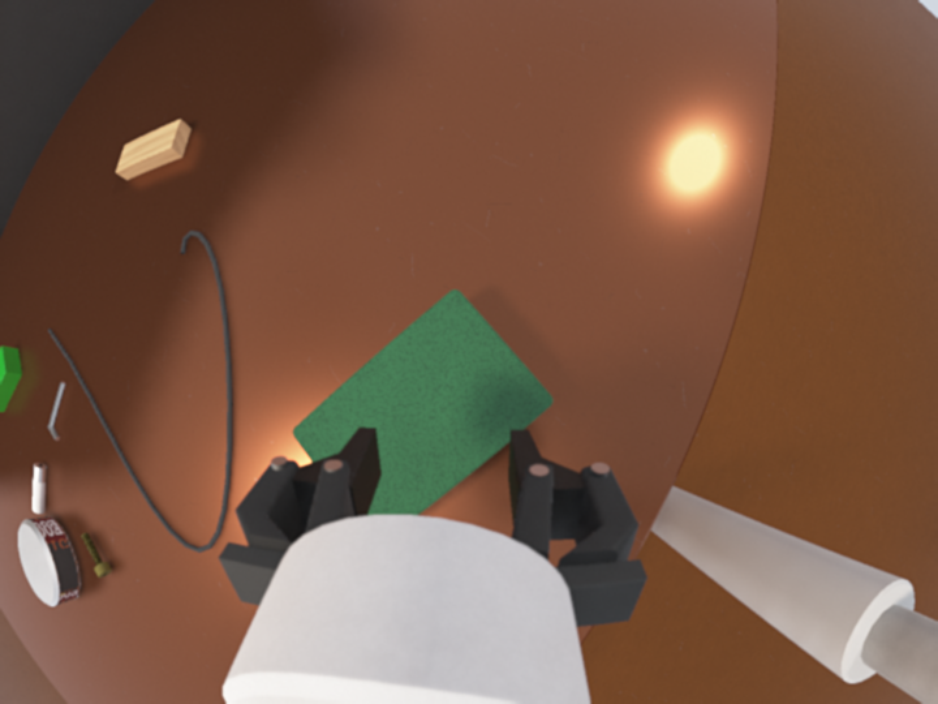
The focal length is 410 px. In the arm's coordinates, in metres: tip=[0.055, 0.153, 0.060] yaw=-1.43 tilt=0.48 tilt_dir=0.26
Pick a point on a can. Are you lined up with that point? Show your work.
Can: at (55, 557)
Spot straight below the gripper: (463, 439)
Gap right in the picture ~ -0.359 m
Gap up in the picture ~ -0.138 m
Picture right, in the arm's axes = (cos(yaw), sin(yaw)) = (cos(-1.43), sin(-1.43)) = (0.140, -0.990)
Picture up, in the arm's axes = (-sin(yaw), cos(yaw)) = (0.990, 0.140)
Move = gap right * picture right + gap up * picture up = -0.359 * (0.140, -0.990) + (-0.138) * (0.990, 0.140) = (-0.187, 0.336) m
New position = tip + move = (0.055, 0.153) + (-0.187, 0.336) = (-0.132, 0.489) m
Distance to move = sqrt((-0.187)**2 + 0.336**2) = 0.385 m
Lined up (within 0.02 m)? 0.385 >= 0.02, so no
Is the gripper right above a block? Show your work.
Block: at (154, 150)
Spot straight below the gripper: (463, 439)
Gap right in the picture ~ -0.265 m
Gap up in the picture ~ 0.214 m
Picture right, in the arm's axes = (cos(yaw), sin(yaw)) = (cos(-1.43), sin(-1.43)) = (0.140, -0.990)
Picture up, in the arm's axes = (-sin(yaw), cos(yaw)) = (0.990, 0.140)
Move = gap right * picture right + gap up * picture up = -0.265 * (0.140, -0.990) + 0.214 * (0.990, 0.140) = (0.175, 0.292) m
New position = tip + move = (0.055, 0.153) + (0.175, 0.292) = (0.230, 0.445) m
Distance to move = sqrt(0.175**2 + 0.292**2) = 0.340 m
Lined up (within 0.02 m)? 0.340 >= 0.02, so no
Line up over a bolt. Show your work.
Bolt: at (102, 565)
Spot straight below the gripper: (463, 439)
Gap right in the picture ~ -0.297 m
Gap up in the picture ~ -0.130 m
Picture right, in the arm's axes = (cos(yaw), sin(yaw)) = (cos(-1.43), sin(-1.43)) = (0.140, -0.990)
Picture up, in the arm's axes = (-sin(yaw), cos(yaw)) = (0.990, 0.140)
Move = gap right * picture right + gap up * picture up = -0.297 * (0.140, -0.990) + (-0.130) * (0.990, 0.140) = (-0.170, 0.276) m
New position = tip + move = (0.055, 0.153) + (-0.170, 0.276) = (-0.115, 0.429) m
Distance to move = sqrt((-0.170)**2 + 0.276**2) = 0.324 m
Lined up before the move (within 0.02 m)? 0.324 >= 0.02, so no
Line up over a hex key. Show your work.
Hex key: at (55, 411)
Spot straight below the gripper: (463, 439)
Gap right in the picture ~ -0.378 m
Gap up in the picture ~ -0.009 m (measured parallel to the ground, though from here the point appears above the landing spot)
Picture right, in the arm's axes = (cos(yaw), sin(yaw)) = (cos(-1.43), sin(-1.43)) = (0.140, -0.990)
Picture up, in the arm's axes = (-sin(yaw), cos(yaw)) = (0.990, 0.140)
Move = gap right * picture right + gap up * picture up = -0.378 * (0.140, -0.990) + (-0.009) * (0.990, 0.140) = (-0.062, 0.373) m
New position = tip + move = (0.055, 0.153) + (-0.062, 0.373) = (-0.007, 0.526) m
Distance to move = sqrt((-0.062)**2 + 0.373**2) = 0.378 m
Lined up before the move (within 0.02 m)? 0.378 >= 0.02, so no
